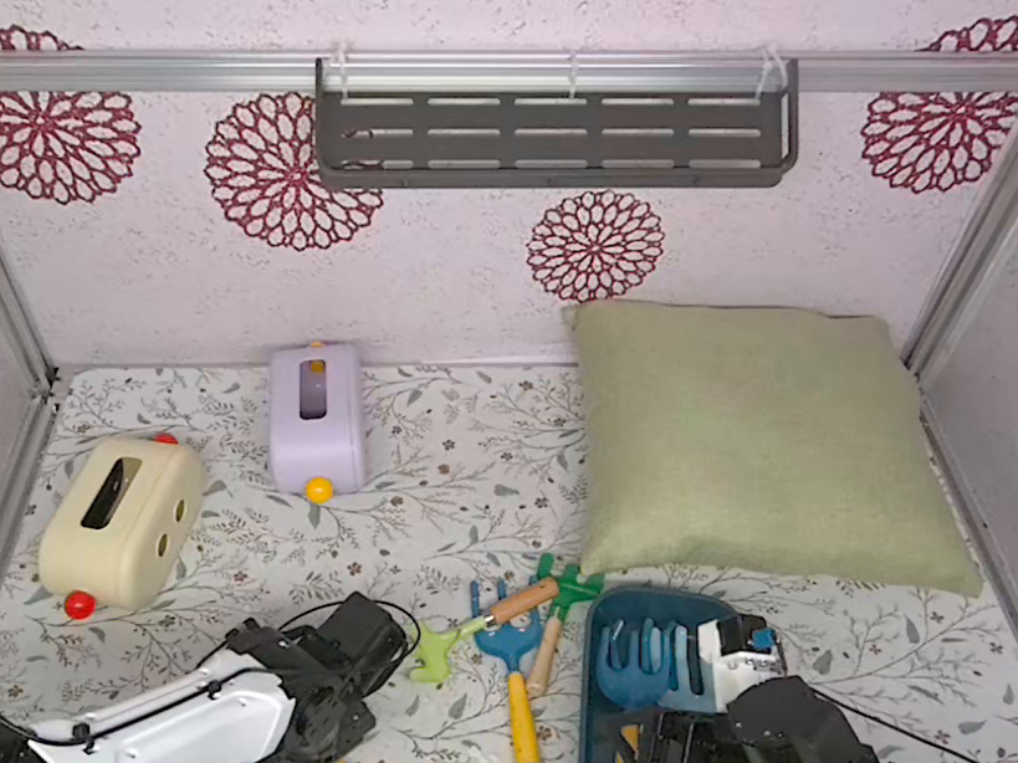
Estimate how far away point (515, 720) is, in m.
0.92
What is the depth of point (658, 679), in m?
0.93
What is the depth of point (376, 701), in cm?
94.2
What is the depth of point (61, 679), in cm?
95.6
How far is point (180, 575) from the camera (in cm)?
104.2
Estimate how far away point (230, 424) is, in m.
1.18
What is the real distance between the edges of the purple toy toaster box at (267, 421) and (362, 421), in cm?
11.0
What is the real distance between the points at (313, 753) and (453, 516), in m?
0.41
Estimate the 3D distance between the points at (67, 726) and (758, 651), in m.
0.49
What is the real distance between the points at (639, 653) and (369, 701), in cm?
28.2
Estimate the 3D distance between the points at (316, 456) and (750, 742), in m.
0.59
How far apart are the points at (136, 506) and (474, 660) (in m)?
0.39
